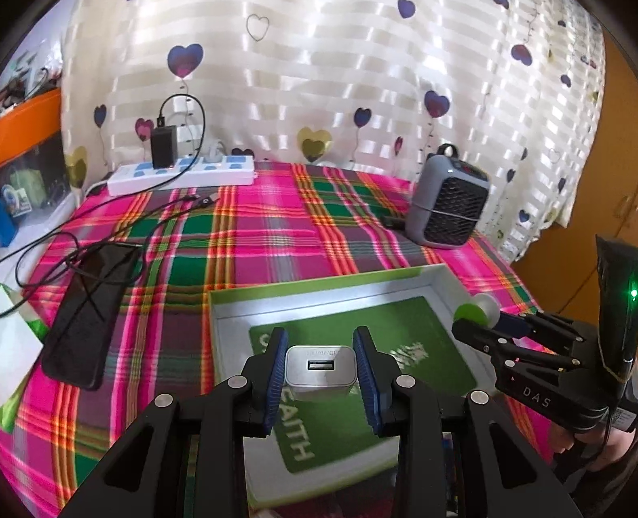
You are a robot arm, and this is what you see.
From the lens, the spool at (476,312) is about 6.7 inches away.
Along the camera's viewing axis, the white USB charger at (321,373) is 4.1 inches out.
From the viewpoint of this photo, the power strip at (181,177) is 12.7 inches away.
When the spot at (504,354) and the shallow white box at (331,296) are compared by distance to the camera, the closer is the spot at (504,354).
Between the spot at (190,324) and the spot at (417,226), the one that comes first in depth is the spot at (190,324).
In the real scene, the white USB charger at (321,373) and the spot at (362,280) are separated by 4.9 inches, point to point.
Weighing the spot at (362,280) against the spot at (136,196) for camera distance, the nearer is the spot at (362,280).
The distance between the camera and the spot at (391,185) comes out to 19.7 inches.
